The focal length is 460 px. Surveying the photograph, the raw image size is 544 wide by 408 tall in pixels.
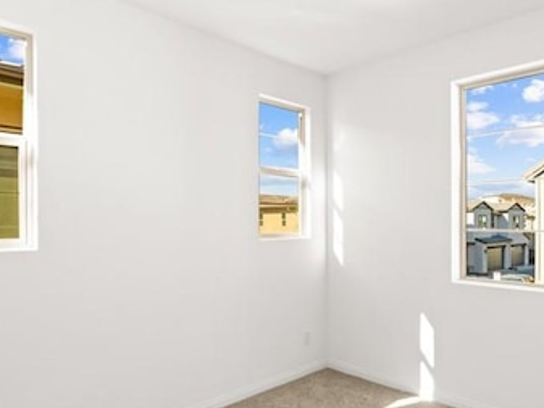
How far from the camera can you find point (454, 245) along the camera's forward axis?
3.30 m

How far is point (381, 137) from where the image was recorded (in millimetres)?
3823

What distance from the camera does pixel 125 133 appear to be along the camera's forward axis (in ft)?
10.0

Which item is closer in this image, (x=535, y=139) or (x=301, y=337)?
(x=535, y=139)

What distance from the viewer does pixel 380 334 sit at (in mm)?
3770

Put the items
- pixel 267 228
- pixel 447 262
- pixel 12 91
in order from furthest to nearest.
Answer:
pixel 267 228, pixel 447 262, pixel 12 91

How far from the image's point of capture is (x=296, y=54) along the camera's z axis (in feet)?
12.6

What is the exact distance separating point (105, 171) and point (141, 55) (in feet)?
2.57

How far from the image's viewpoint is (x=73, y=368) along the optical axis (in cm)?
280

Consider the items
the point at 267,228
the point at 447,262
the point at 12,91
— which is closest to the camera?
the point at 12,91

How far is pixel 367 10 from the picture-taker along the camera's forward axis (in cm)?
301

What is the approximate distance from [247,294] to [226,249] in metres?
0.41

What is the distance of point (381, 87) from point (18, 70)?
2514 mm

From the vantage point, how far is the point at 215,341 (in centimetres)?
346

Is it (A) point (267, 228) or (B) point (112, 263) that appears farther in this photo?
(A) point (267, 228)

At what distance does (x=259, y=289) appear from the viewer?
3.76m

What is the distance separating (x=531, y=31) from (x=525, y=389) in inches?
92.3

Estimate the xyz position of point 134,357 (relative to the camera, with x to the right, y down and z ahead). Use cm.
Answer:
(-84, 97, 305)

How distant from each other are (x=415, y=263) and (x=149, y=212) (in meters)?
1.99

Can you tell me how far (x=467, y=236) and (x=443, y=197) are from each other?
355 mm

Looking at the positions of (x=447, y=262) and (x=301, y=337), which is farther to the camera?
(x=301, y=337)

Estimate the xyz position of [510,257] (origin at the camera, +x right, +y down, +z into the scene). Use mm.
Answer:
(1720, 383, 3107)

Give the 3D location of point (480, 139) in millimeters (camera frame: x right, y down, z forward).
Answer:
(1565, -483, 3309)
